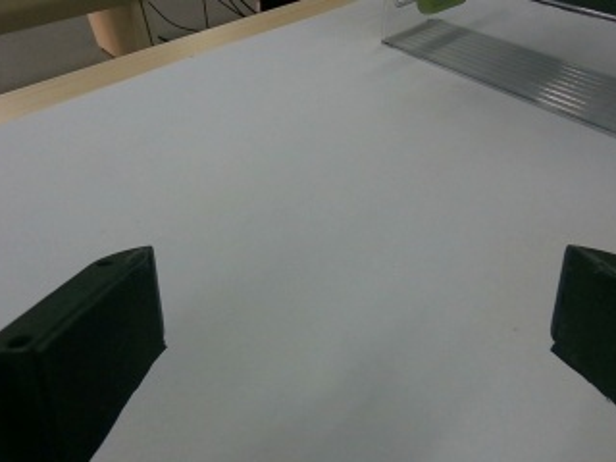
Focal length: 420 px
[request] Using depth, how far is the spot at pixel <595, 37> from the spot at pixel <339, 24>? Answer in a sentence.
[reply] In the real scene, the spot at pixel <595, 37> and the spot at pixel <339, 24> are separated by 24.7 centimetres, point to point.
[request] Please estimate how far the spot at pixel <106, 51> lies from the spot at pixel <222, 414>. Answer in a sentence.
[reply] Measured point to point, the spot at pixel <106, 51> and the spot at pixel <222, 414> are 200.7 centimetres apart.
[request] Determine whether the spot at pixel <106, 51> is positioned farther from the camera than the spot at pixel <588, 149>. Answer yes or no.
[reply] yes
